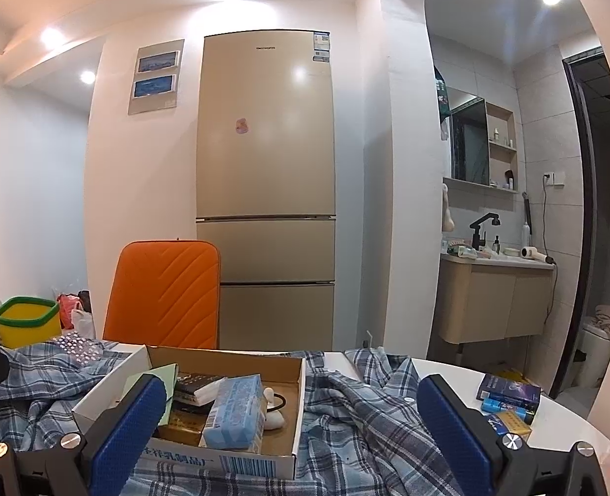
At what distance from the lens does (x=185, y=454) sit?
203 mm

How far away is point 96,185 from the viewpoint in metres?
1.500

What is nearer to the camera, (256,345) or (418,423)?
(418,423)

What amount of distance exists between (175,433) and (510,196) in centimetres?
216.1

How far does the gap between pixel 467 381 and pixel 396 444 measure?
0.231m

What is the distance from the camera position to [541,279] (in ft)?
4.182

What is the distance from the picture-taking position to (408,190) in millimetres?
1201

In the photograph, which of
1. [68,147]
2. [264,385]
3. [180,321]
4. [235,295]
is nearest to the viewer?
[264,385]

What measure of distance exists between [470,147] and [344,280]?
45.16 inches

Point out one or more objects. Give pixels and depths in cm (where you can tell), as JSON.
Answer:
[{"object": "blue tissue pack", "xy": [236, 412], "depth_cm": 22.2}, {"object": "table", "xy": [563, 424]}]

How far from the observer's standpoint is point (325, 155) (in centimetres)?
109.3

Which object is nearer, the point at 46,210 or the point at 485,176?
the point at 485,176

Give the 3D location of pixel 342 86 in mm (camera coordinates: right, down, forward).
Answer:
(223, -945, 1572)

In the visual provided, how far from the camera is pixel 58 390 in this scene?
0.854 ft

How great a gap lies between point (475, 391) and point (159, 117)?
73.11 inches

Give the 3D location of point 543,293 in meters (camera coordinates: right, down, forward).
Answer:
(1.339, 0.198, 1.286)

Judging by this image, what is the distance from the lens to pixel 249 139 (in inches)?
41.88

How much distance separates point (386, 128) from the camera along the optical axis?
124.1 centimetres
